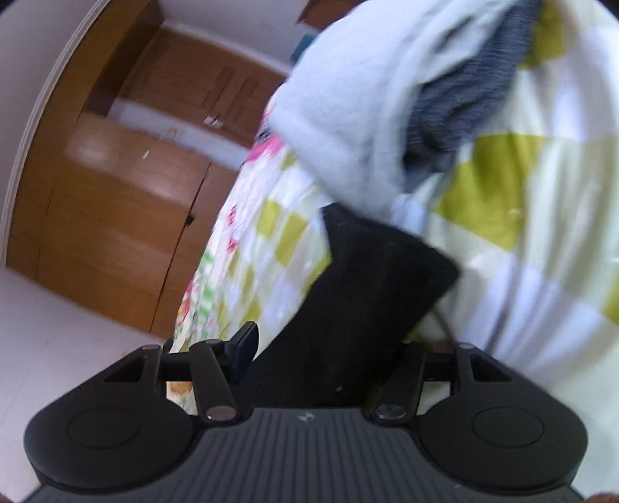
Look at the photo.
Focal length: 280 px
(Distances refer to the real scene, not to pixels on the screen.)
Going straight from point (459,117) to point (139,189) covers 235 centimeters.
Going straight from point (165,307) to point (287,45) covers 251 centimeters.
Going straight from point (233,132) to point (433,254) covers 279 centimeters.
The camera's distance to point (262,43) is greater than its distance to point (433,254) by 197 centimeters.
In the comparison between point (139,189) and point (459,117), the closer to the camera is point (459,117).
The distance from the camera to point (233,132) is 250 centimeters.
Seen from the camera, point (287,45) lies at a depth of 197 centimeters.
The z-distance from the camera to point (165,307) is 226 centimeters.
